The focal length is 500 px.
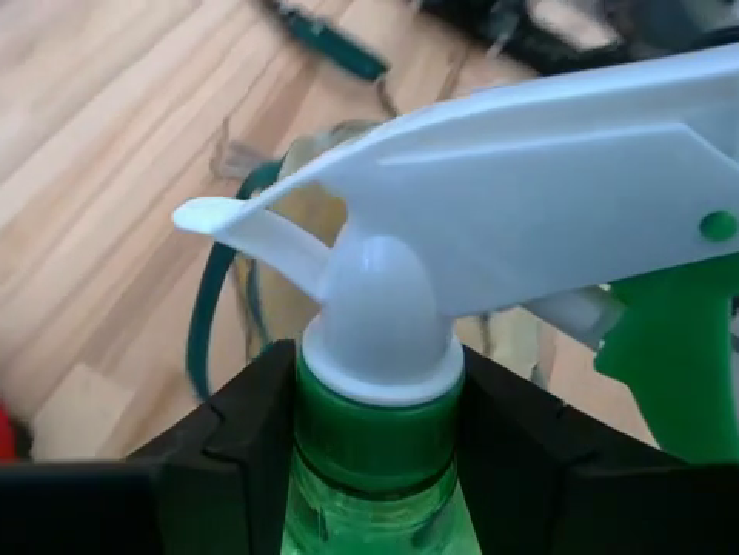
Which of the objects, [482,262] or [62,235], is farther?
[62,235]

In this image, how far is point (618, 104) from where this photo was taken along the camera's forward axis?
2.92 inches

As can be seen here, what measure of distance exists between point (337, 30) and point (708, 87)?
479 millimetres

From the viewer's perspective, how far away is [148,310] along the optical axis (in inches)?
12.84

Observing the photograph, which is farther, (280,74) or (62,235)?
(280,74)

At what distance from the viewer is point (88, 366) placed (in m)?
0.30

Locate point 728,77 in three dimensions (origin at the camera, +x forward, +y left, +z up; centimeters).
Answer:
(7.4, -5.0, 2.8)

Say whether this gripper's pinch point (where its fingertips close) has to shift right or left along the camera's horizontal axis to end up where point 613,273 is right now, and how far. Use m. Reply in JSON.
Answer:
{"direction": "right", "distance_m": 0.038}

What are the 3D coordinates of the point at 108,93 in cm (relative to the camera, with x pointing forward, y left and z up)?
(38.8, 21.3, 15.0)

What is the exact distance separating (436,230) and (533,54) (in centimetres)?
62.1

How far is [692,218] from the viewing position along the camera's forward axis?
0.262ft

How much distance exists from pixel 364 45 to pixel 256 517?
1.773 feet

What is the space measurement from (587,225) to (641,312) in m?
0.02

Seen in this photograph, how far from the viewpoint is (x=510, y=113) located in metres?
0.07

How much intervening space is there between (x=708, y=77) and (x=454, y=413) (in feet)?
0.21

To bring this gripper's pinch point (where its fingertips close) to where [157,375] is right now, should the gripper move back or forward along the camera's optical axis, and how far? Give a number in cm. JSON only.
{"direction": "forward", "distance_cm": 20.1}

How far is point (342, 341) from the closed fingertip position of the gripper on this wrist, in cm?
3.0

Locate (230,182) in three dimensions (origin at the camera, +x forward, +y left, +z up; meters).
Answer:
(0.395, 0.113, 0.077)

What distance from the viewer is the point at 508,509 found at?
7.5 centimetres

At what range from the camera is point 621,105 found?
74mm

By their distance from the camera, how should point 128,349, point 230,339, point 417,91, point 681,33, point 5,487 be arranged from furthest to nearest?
point 417,91
point 230,339
point 128,349
point 681,33
point 5,487

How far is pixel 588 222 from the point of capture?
7.9cm

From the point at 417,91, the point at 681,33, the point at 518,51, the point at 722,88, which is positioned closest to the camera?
the point at 722,88

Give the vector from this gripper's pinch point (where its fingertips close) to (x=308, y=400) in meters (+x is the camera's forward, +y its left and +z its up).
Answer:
(-0.025, 0.011, -0.001)

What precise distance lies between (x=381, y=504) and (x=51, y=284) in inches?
12.08

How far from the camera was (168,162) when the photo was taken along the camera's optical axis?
1.253 ft

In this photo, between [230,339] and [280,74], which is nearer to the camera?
[230,339]
